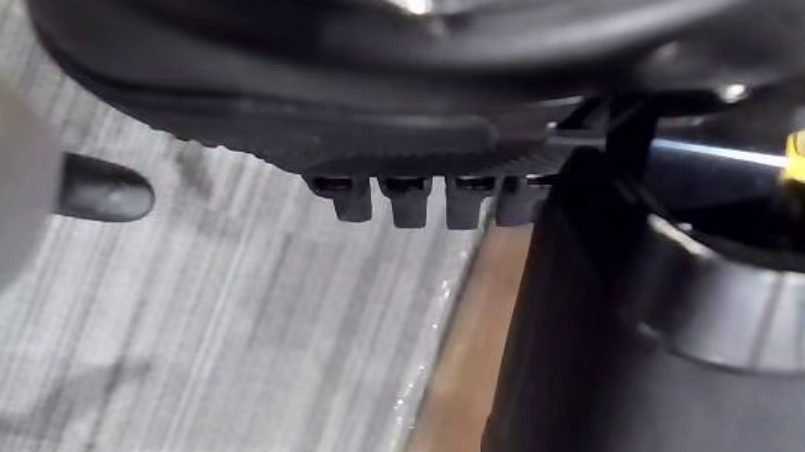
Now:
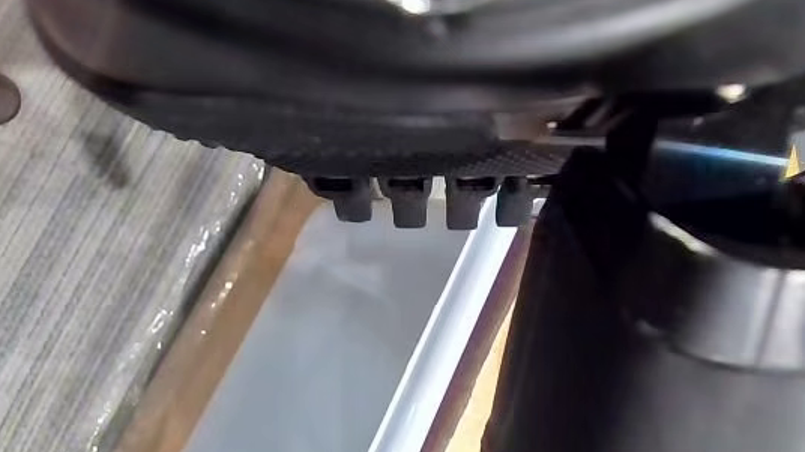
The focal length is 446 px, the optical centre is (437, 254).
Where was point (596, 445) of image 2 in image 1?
on the gripper
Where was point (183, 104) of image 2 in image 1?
on the gripper
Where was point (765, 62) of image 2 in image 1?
on the gripper
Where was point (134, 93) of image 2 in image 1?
on the gripper
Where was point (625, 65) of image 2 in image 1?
on the gripper
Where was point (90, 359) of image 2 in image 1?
[390, 397]
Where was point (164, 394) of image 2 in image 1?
[446, 425]
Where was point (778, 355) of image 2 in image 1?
moved
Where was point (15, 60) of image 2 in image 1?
hidden
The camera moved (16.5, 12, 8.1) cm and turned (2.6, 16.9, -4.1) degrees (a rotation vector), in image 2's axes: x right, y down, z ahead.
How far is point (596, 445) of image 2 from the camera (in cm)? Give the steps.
Same point in image 1: it moves with the camera, so can't triangulate
Depth ≈ 4.9 cm
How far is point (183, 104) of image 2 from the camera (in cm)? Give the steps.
Same point in image 1: it moves with the camera, so can't triangulate
Depth ≈ 5.5 cm
